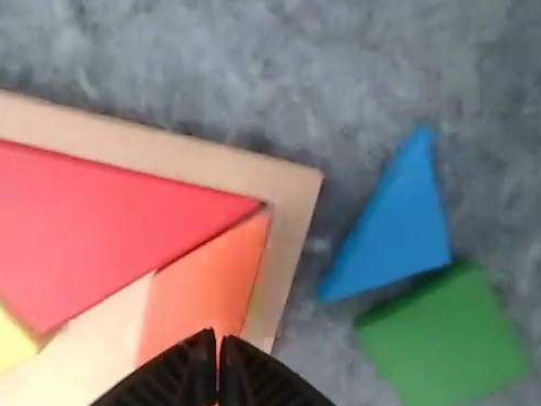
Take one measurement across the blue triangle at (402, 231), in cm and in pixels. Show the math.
Real size ≈ 2.4 cm
Opposite edges: (365, 209), (451, 259)
Size in the image = sqrt((451 - 365)^2 + (259 - 209)^2) = 99 px
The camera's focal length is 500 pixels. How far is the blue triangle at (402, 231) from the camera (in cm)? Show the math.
Depth = focal length * real size / size in the image = 500 * 2.4 / 99 = 12.1 cm
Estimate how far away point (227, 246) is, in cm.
12.4
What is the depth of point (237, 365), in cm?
11.1
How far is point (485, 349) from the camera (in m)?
0.134
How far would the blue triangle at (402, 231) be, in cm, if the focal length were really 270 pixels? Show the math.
Depth = focal length * real size / size in the image = 270 * 2.4 / 99 = 6.5 cm
